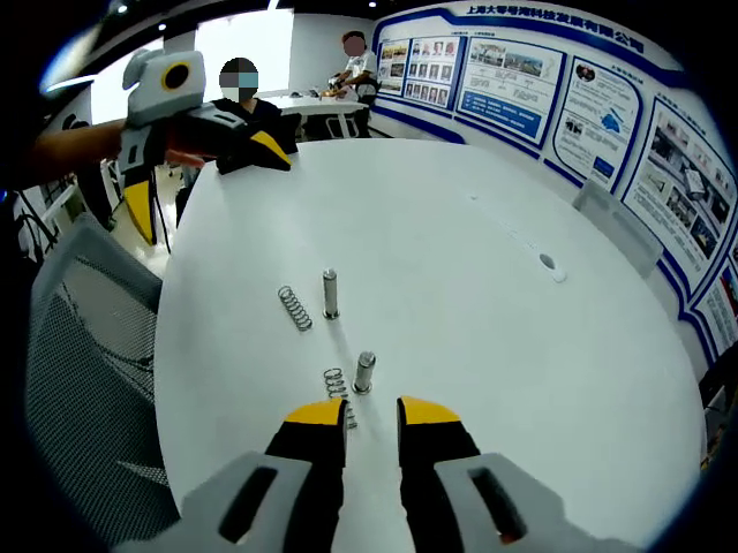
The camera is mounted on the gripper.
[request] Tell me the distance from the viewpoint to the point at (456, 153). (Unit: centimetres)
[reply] Maybe 76.3 cm.
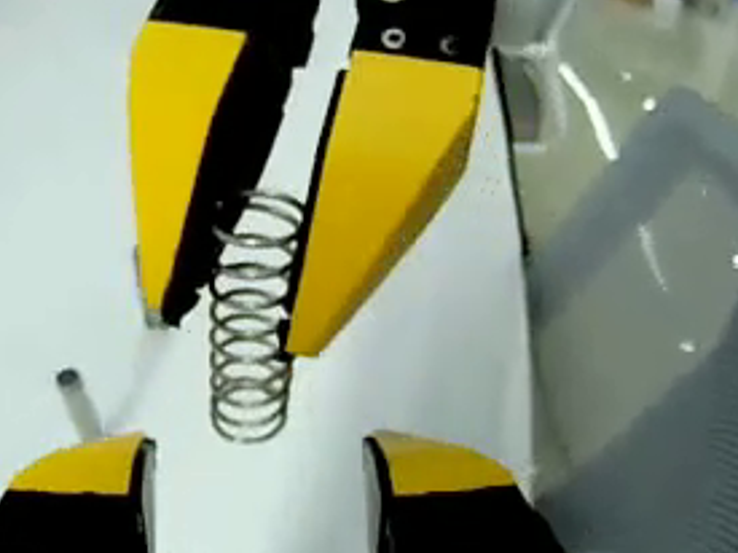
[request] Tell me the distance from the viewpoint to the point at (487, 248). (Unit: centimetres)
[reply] Maybe 40.7 cm.
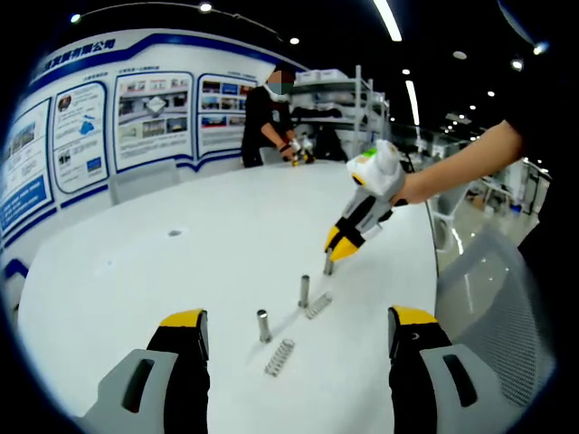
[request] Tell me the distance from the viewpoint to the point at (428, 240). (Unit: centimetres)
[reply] Maybe 45.7 cm.
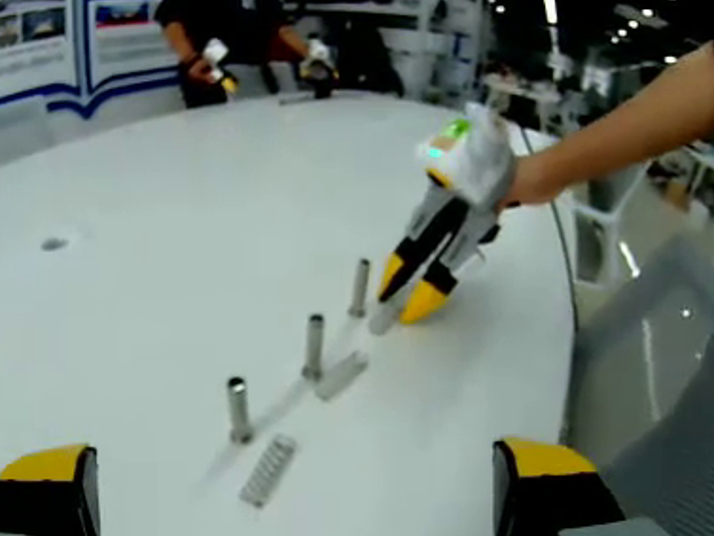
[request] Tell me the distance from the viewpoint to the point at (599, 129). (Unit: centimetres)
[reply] Maybe 31.9 cm.
